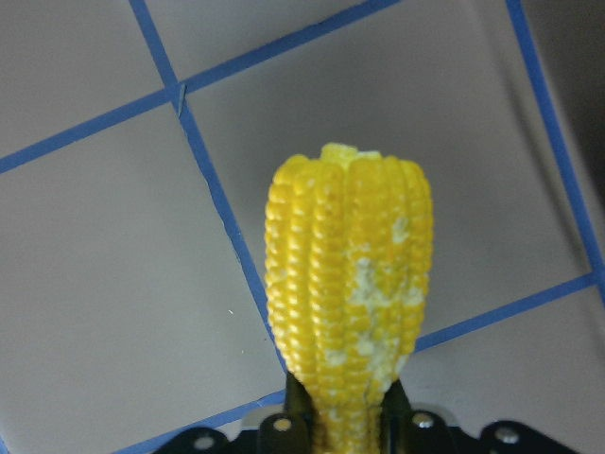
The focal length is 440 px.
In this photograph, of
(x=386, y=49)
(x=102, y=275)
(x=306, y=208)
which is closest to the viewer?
(x=306, y=208)

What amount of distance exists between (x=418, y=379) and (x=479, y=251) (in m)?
0.109

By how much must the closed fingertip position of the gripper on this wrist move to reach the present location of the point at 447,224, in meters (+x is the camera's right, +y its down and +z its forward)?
(0.093, -0.061, 0.163)

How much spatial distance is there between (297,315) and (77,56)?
0.285m

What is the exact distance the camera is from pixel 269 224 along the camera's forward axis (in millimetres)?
131

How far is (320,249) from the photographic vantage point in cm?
12.0

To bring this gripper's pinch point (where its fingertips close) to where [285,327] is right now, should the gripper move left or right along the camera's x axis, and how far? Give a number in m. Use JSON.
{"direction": "left", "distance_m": 0.018}

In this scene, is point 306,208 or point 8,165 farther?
point 8,165

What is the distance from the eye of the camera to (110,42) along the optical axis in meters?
0.309

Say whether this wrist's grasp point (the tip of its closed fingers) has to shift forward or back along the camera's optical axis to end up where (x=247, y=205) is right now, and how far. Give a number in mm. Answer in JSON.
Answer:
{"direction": "forward", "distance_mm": 163}

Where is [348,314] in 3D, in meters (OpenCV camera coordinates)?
(0.012, 0.024, 0.122)

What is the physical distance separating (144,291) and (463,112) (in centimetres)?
27.0

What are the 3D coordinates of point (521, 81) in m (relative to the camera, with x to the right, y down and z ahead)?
(0.154, -0.104, 0.311)

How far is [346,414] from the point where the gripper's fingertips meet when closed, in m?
0.032

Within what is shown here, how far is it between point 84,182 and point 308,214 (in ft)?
0.853

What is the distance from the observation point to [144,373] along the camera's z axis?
13.35 inches

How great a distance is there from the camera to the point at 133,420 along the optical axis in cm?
34.4

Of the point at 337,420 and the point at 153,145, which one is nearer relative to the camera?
the point at 337,420

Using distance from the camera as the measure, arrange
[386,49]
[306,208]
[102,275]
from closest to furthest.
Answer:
[306,208], [386,49], [102,275]

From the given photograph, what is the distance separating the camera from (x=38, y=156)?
0.319 meters

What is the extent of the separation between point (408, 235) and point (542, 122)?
251 mm

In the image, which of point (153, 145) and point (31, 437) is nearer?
point (153, 145)

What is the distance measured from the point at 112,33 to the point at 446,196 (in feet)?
0.871

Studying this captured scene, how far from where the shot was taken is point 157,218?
12.77 inches

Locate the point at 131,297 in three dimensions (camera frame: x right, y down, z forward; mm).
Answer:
(-131, 52, 332)

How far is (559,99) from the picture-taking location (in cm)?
31.2

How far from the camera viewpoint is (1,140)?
31.8 cm
